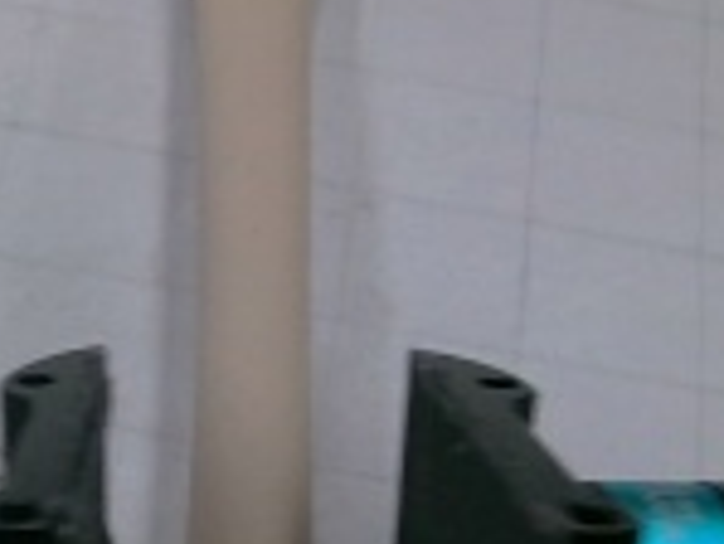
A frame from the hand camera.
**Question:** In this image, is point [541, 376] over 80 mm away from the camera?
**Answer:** Yes.

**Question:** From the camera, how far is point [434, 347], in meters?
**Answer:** Close to 0.140 m.

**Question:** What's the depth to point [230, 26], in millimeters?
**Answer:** Depth: 146 mm.

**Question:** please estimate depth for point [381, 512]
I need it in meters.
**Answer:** Roughly 0.129 m from the viewpoint.

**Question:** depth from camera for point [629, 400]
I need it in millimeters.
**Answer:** It's roughly 142 mm from the lens.

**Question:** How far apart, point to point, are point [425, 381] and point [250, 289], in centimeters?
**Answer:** ~3.7 cm

